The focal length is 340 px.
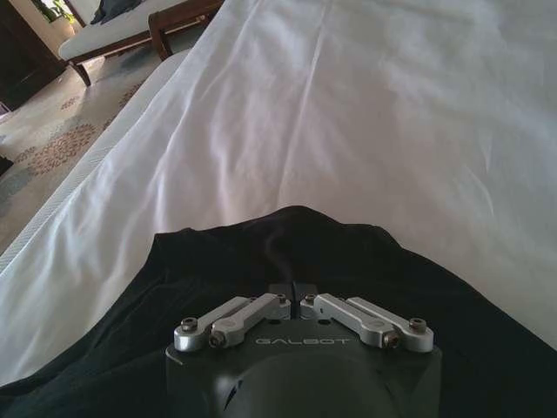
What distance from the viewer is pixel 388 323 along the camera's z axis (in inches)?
5.41

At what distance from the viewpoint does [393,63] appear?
16.33 inches

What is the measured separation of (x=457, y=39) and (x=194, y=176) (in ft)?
1.135

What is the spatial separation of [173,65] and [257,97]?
97.5 centimetres

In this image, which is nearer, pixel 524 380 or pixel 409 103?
pixel 524 380

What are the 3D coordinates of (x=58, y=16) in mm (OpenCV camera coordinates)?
(-2732, -2479, 4271)

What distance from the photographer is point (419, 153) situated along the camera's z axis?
1.014 ft

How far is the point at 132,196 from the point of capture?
425 mm

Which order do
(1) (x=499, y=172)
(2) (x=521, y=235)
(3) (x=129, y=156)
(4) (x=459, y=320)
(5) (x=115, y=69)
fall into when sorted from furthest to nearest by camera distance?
(5) (x=115, y=69), (3) (x=129, y=156), (1) (x=499, y=172), (2) (x=521, y=235), (4) (x=459, y=320)

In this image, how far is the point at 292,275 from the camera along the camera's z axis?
24.4 cm

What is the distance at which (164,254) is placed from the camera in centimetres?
27.9

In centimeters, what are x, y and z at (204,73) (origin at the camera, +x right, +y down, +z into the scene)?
(-12.8, -25.1, 61.7)

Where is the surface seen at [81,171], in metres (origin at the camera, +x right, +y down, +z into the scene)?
(-0.558, -0.118, 0.976)

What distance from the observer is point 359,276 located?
0.777ft

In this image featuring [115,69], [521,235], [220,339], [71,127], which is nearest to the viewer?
[220,339]

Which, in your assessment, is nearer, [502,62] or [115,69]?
[502,62]

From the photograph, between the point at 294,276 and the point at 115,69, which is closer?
the point at 294,276

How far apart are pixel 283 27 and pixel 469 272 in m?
0.546

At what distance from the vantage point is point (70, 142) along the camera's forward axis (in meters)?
2.461

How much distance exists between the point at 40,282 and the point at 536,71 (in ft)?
1.769

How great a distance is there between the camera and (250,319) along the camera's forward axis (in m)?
0.147

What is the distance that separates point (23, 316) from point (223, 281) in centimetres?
23.3

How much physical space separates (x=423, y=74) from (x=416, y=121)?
78mm
